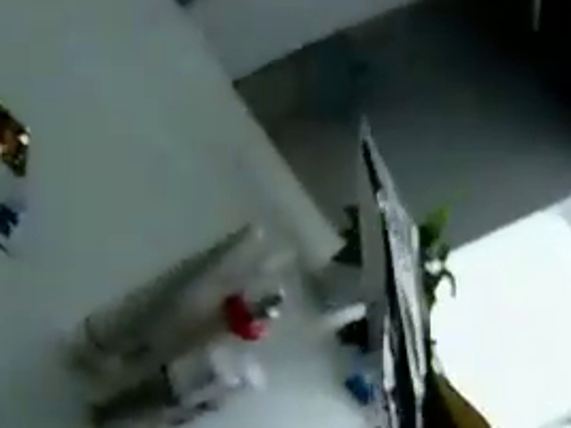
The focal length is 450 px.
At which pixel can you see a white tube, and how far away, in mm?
[162,307], 276 mm

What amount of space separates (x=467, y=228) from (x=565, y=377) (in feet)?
3.32

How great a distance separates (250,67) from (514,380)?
2.56m

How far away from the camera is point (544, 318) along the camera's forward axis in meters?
2.03

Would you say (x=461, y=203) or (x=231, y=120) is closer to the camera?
(x=231, y=120)

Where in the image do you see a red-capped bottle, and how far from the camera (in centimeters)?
[246, 314], 30.8 centimeters

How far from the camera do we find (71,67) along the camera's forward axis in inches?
18.58

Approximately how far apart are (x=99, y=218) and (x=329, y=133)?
2.80 m

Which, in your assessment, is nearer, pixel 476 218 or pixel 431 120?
pixel 476 218

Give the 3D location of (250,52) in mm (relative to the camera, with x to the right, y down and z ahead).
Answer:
(-269, -1086, 2916)

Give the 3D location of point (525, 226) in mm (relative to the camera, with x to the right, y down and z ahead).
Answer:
(1350, 54, 2308)

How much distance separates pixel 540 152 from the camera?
8.085 feet

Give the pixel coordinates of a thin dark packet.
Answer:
(390, 301)

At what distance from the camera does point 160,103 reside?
0.70 m

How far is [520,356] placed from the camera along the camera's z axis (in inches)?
78.61

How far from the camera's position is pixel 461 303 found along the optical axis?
89.24 inches

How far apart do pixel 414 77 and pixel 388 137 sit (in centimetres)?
56.6

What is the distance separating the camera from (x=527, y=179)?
2421mm

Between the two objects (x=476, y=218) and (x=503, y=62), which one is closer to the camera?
(x=476, y=218)

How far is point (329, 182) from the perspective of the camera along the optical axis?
292.3cm
